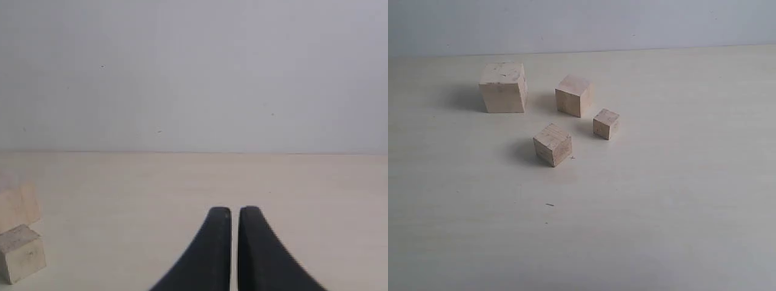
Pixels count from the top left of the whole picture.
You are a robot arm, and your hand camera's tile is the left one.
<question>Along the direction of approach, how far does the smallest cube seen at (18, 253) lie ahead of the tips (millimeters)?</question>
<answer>229 millimeters</answer>
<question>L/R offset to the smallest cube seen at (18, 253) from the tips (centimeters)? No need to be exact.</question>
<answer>22 centimeters to the left</answer>
